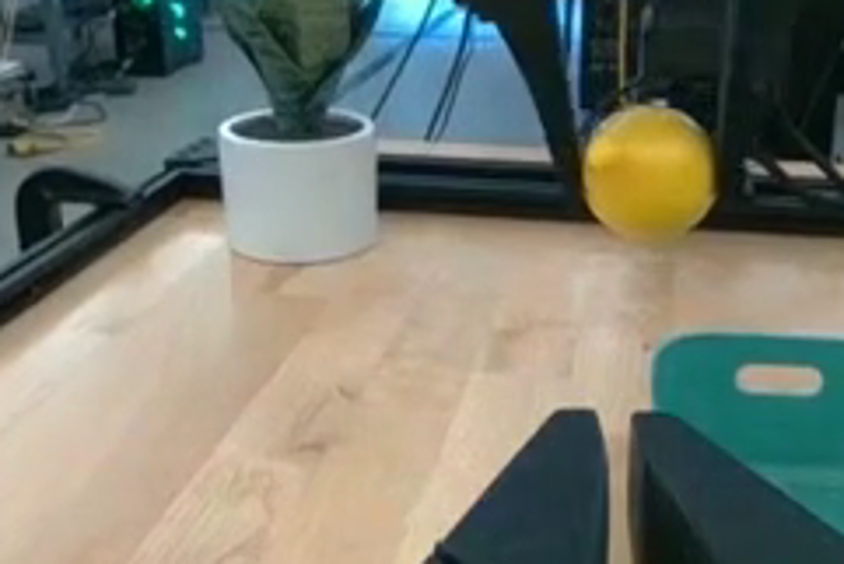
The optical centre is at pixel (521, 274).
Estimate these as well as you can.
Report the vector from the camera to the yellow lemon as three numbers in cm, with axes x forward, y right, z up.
(34.6, 3.8, 3.4)
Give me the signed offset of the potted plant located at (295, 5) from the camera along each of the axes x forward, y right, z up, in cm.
(63.5, -12.6, 15.0)
